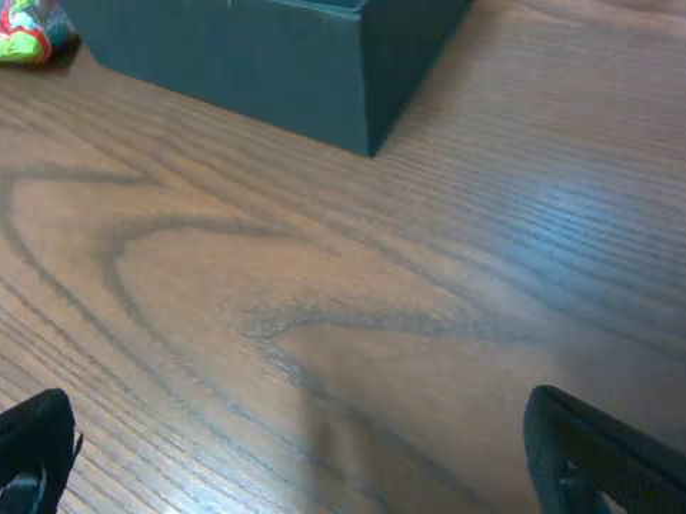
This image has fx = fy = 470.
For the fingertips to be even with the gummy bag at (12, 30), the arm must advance 266 millimetres.
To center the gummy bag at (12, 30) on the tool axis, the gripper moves 188 millimetres left and 80 millimetres up.
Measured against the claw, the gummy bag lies left.
